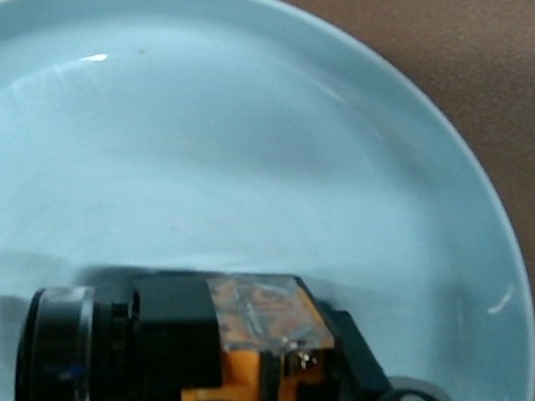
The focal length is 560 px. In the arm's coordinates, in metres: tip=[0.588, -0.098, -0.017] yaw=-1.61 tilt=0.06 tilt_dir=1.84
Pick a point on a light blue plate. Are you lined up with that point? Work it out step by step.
Light blue plate: at (81, 124)
Going straight down, the gripper lands at: (155, 341)
Offset right in the image: about -0.015 m
Offset up in the image: about 0.065 m
Image right, in the arm's axes = (cos(yaw), sin(yaw)) = (cos(-1.61), sin(-1.61)) = (-0.039, -0.999)
Image up, in the arm's axes = (-sin(yaw), cos(yaw)) = (0.999, -0.039)
Move = offset right * image right + offset up * image up = -0.015 * (-0.039, -0.999) + 0.065 * (0.999, -0.039) = (0.066, 0.012) m
Goal = tip + move = (0.588, -0.098) + (0.066, 0.012) = (0.654, -0.086) m
Distance to move = sqrt(0.066^2 + 0.012^2) = 0.067 m
Lined up (within 0.02 m)? 0.067 >= 0.02, so no
